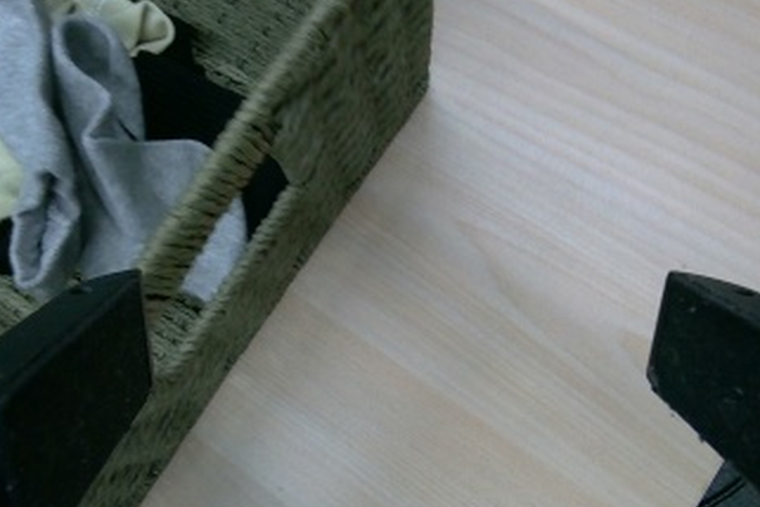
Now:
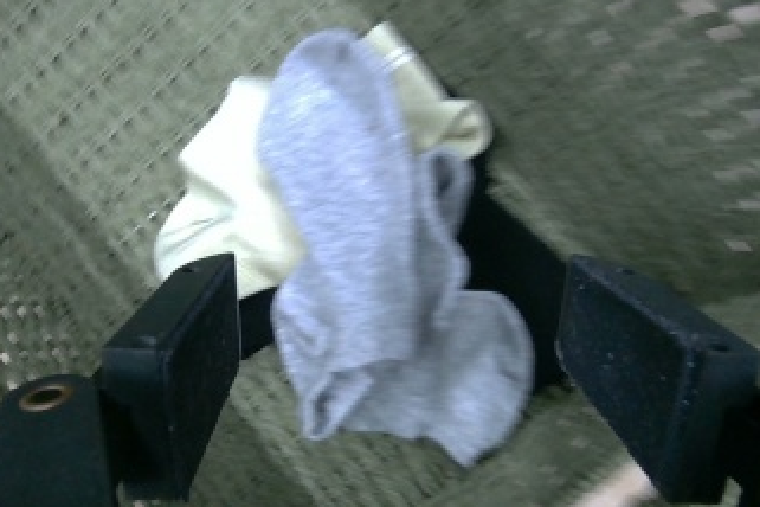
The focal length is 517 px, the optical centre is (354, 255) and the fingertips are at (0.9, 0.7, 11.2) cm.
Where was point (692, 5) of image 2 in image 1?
out of view
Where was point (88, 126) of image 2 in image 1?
out of view
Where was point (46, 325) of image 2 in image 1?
out of view
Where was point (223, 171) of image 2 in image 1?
out of view
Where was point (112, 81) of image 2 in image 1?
out of view
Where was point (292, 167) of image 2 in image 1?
out of view
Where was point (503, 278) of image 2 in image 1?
[208, 131]
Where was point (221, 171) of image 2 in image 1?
out of view
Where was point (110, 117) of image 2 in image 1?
out of view
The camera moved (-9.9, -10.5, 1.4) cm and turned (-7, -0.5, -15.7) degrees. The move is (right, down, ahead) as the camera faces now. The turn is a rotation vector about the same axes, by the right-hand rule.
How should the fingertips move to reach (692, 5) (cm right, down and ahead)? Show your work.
Match in image 1: out of view, so can't triangulate
Depth by eye ≈ 14.6 cm
Right of the camera ≈ 9.7 cm
Down from the camera ≈ -7.1 cm
From the fingertips = (right, down, depth) − fingertips = (9.7, -7.1, 14.6) − (0.9, 0.7, 11.2) = (8.8, -7.8, 3.4) cm
If I closed now, would that point be between the fingertips? no
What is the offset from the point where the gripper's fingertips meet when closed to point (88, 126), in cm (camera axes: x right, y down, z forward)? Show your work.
Match in image 1: out of view, so can't triangulate
Depth by eye ≈ 25.8 cm
Right of the camera = (x − centre x) × depth / focal length = (88 − 354) × 25.8 / 517 = -13.3 cm
Down from the camera = (y − centre y) × depth / focal length = (126 − 255) × 25.8 / 517 = -6.4 cm
From the fingertips = (right, down, depth) − fingertips = (-13.3, -6.4, 25.8) − (0.9, 0.7, 11.2) = (-14.2, -7.1, 14.6) cm
If I closed now, would that point be between the fingertips? no
